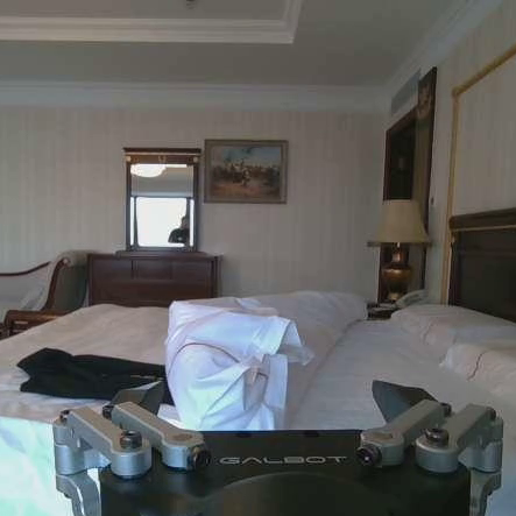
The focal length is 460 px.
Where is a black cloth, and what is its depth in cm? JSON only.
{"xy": [59, 373], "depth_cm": 120.6}
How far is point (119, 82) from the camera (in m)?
4.213
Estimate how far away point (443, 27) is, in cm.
296.9
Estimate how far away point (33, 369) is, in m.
1.217
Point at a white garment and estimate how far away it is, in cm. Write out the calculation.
Location: (248, 337)
Endpoints: (165, 363), (287, 372)
Size in pixels = √((287 − 165)² + (372 − 363)²) = 122 px
Physical size ≈ 26.3 cm
Depth = focal length × physical size ÷ size in pixels = 460 × 26.3 ÷ 122 = 99.2 cm
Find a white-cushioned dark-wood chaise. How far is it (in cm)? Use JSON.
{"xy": [54, 285], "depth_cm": 376.9}
